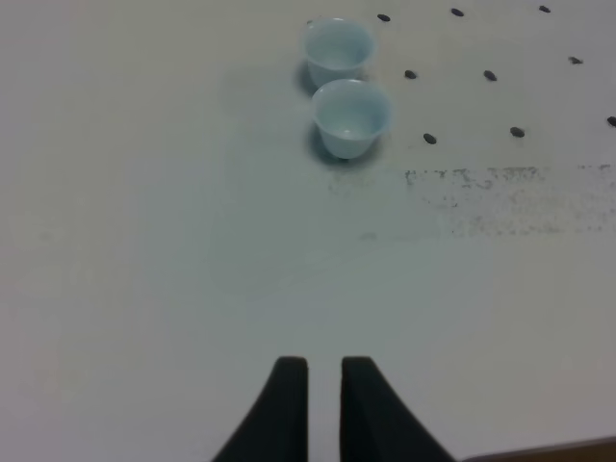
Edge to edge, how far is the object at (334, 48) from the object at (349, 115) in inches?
0.6
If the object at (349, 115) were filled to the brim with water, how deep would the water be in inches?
1.2
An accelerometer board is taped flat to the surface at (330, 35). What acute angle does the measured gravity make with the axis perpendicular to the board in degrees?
62
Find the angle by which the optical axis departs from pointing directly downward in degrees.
34
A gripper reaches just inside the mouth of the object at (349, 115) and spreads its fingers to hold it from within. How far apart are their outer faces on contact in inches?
2.1
